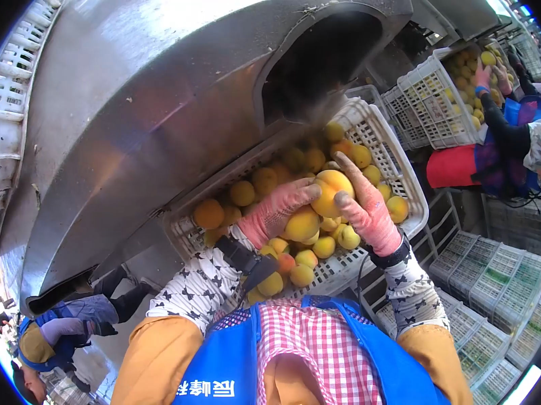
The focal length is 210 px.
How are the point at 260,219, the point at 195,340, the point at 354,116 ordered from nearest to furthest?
the point at 195,340
the point at 260,219
the point at 354,116

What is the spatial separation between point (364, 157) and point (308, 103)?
0.259m

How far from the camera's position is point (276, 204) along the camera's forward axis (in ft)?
0.997

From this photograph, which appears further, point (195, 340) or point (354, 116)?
point (354, 116)

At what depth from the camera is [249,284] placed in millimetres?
331

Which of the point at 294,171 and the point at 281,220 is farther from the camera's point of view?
the point at 294,171

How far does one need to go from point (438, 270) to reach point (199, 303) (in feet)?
6.070

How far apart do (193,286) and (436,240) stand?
6.257 feet

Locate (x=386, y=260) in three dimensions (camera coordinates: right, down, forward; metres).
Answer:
(0.181, 0.091, 0.279)

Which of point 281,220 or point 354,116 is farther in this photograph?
point 354,116

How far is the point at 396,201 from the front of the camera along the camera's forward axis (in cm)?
45.4

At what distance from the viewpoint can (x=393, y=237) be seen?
272 millimetres

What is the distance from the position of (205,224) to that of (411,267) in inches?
17.93

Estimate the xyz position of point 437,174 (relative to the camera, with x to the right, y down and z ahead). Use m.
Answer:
(0.672, -0.116, 0.634)

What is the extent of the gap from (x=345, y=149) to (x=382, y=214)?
31.0cm

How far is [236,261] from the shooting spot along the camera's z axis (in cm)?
30.6

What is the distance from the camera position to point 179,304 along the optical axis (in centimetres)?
26.4

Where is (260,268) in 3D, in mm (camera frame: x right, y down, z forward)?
(-17, 109, 330)

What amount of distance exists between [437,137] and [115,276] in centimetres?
212.7

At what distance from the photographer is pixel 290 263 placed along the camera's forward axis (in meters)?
0.517

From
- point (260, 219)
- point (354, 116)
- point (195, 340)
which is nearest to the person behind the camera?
point (195, 340)

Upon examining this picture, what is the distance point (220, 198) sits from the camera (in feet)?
1.690

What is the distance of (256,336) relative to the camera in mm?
175
